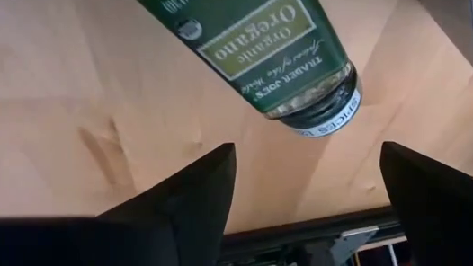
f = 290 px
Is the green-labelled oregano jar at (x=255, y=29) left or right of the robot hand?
Left
